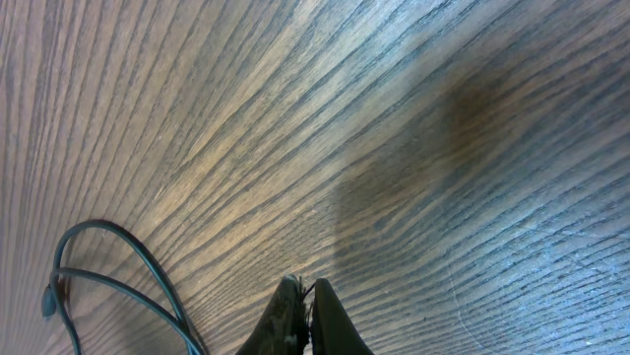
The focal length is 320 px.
For the spot at (579,246) versus the spot at (374,266), the deeper object is the spot at (374,266).
For the spot at (131,37) versus the spot at (65,287), the deeper object is the spot at (65,287).
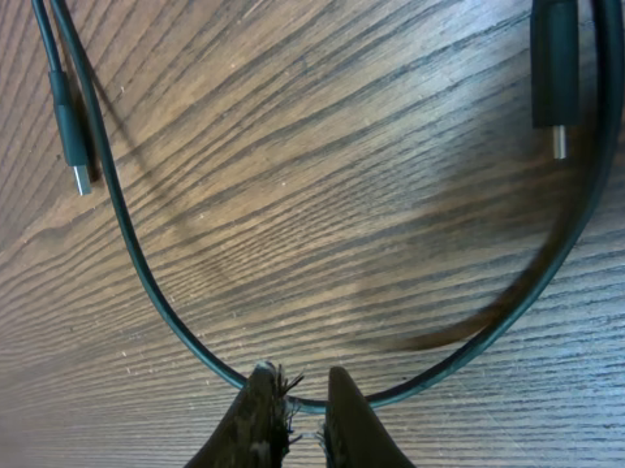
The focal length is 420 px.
For the spot at (201,434) versus the spot at (232,27), the deeper object is the spot at (201,434).
For the spot at (583,354) versus the spot at (203,364), the deeper object is the spot at (203,364).
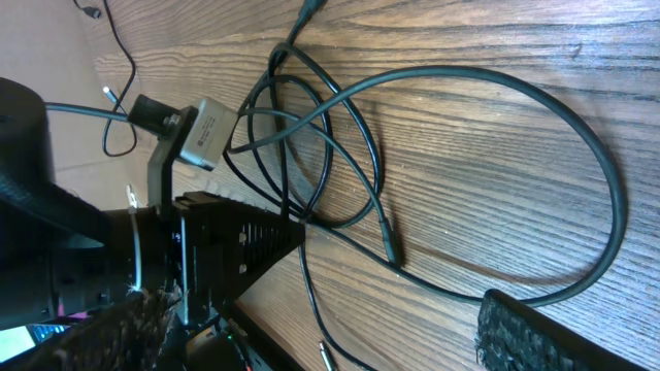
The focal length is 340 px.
For the spot at (349,264) versus the spot at (536,284), the deeper object is the spot at (349,264).
For the spot at (500,229) versus the spot at (91,20), the deeper object is the spot at (91,20).
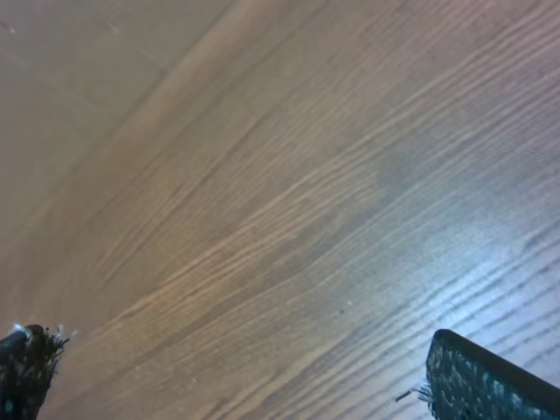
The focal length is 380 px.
For the spot at (370,92) versus the spot at (231,140), the deeper object is the spot at (231,140).
